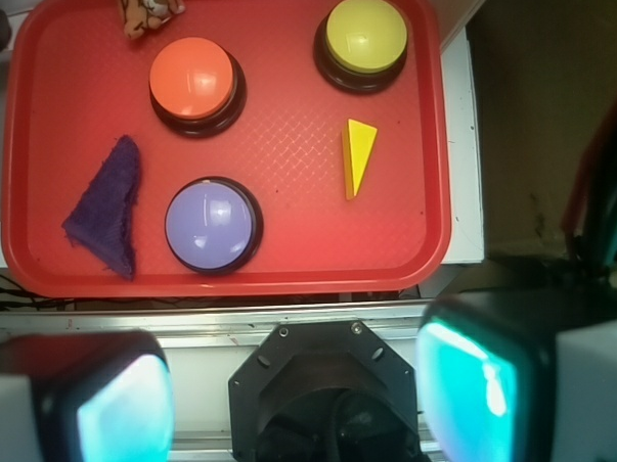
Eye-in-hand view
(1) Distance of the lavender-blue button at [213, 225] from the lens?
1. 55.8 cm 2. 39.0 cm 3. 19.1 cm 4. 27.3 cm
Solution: 4
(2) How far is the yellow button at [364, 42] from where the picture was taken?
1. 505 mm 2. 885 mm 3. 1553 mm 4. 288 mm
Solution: 4
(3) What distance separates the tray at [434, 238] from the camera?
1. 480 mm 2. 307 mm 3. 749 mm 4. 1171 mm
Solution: 2
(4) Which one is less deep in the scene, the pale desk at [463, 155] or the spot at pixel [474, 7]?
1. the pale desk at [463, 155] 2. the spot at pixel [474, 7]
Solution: 2
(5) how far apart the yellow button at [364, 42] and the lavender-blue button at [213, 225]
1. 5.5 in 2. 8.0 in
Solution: 2
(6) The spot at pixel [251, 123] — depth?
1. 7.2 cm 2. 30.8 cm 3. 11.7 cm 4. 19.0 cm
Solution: 2
